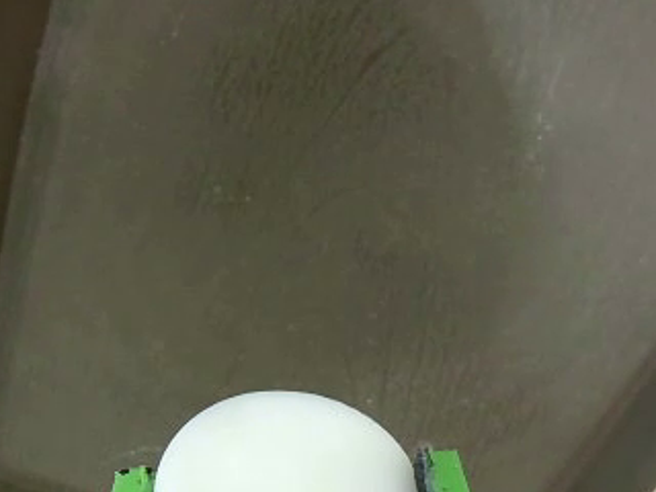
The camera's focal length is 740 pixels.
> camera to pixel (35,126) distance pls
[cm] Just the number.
22.9
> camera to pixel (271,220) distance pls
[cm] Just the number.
24.8
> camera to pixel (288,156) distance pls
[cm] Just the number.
23.8
